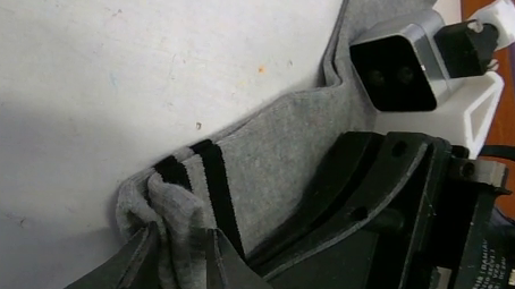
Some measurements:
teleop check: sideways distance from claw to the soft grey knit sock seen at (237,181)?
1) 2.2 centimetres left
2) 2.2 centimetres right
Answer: 2) 2.2 centimetres right
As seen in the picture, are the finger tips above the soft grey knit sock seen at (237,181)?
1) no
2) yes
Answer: 1) no
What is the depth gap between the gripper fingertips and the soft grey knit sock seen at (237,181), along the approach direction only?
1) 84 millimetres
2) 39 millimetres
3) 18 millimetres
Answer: 2) 39 millimetres
